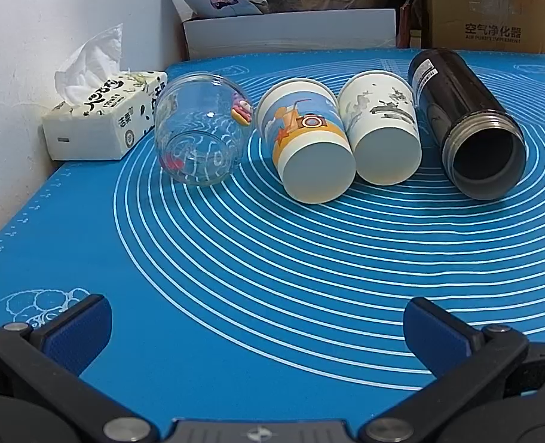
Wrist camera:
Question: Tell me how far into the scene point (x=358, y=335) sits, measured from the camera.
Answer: 21.0 cm

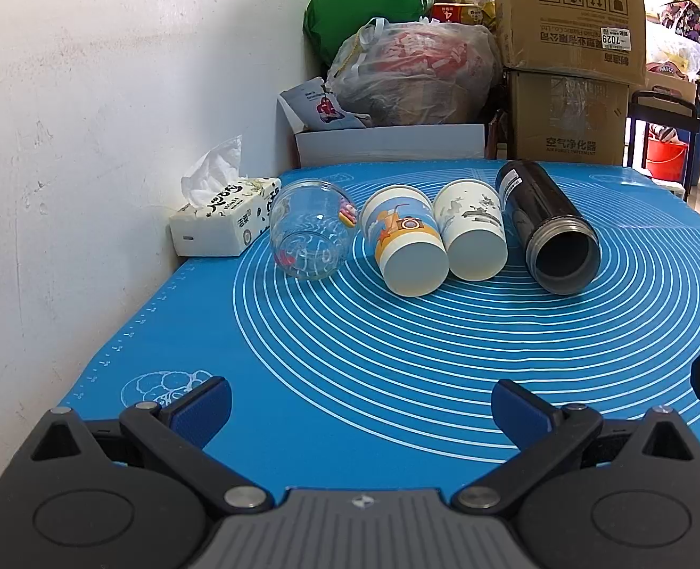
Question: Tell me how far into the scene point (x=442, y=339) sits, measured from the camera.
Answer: 26.0 cm

